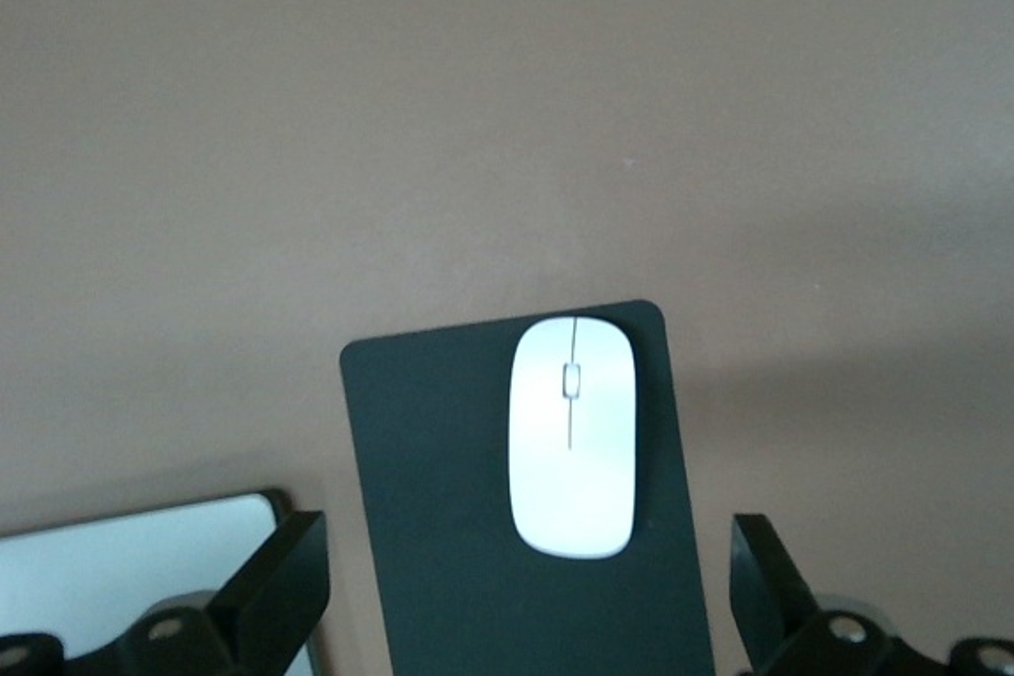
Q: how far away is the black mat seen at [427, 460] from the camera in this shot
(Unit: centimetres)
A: 33.8 centimetres
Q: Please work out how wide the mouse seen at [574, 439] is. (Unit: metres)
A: 0.056 metres
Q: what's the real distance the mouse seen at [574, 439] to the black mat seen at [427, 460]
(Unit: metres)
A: 0.083 metres
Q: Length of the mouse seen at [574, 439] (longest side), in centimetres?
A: 11.3 centimetres
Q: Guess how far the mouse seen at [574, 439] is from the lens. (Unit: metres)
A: 0.302 metres
